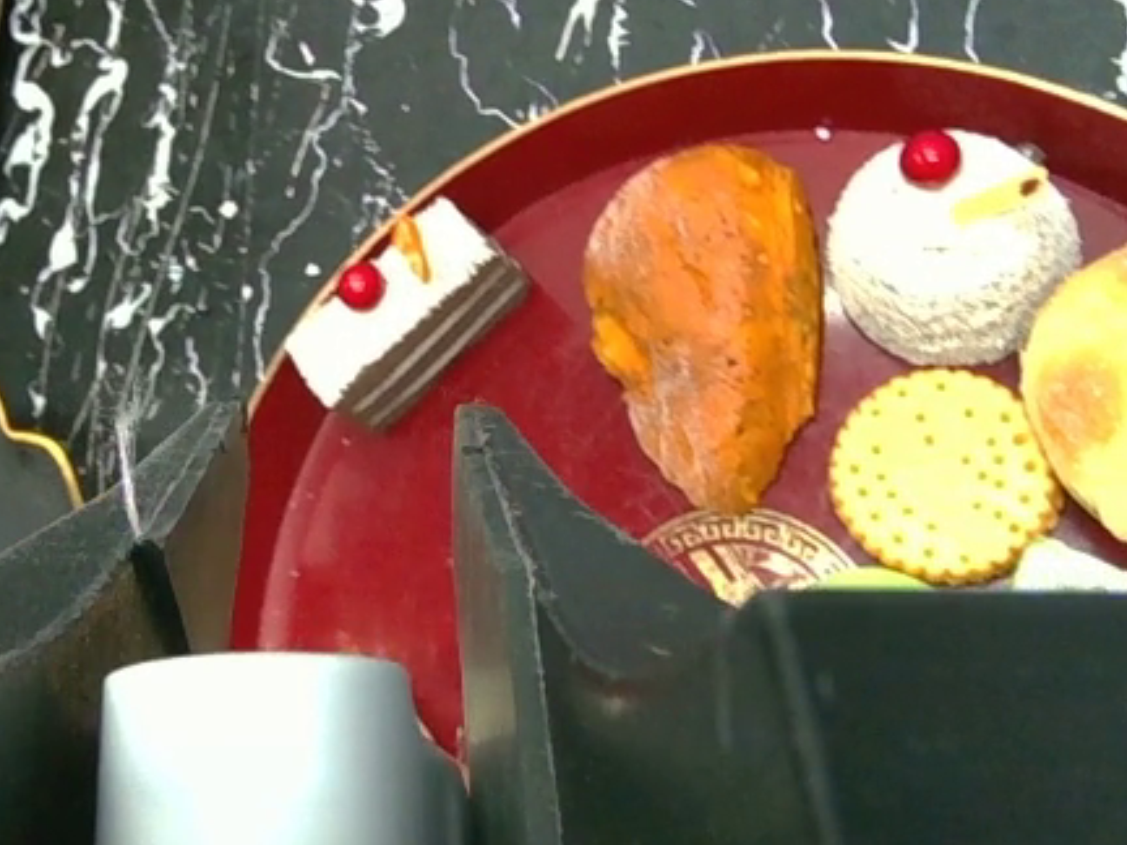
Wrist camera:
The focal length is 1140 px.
Turning the camera which way, left or right, would fail to move the cherry-topped cake toward the centre of the frame?
1) right
2) left
2)
Which way does the cherry-topped cake travel if it's shoved inward, toward the photo's middle, left or right?
1) right
2) left
2)
